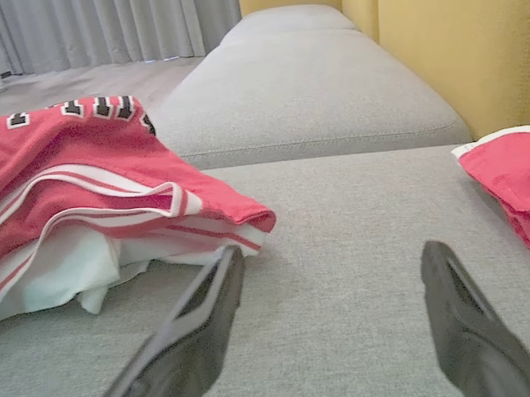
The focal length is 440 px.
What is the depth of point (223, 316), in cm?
8.9
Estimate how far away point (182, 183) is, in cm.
28.4
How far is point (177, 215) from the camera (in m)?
0.243
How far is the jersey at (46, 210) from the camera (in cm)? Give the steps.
Actual size ≈ 12.0 cm
Opposite edges: (19, 114), (72, 299)
Size in pixels = √((72 - 19)² + (299 - 114)²) = 192 px
Depth = focal length × actual size / size in pixels = 440 × 12.0 / 192 = 27.5 cm
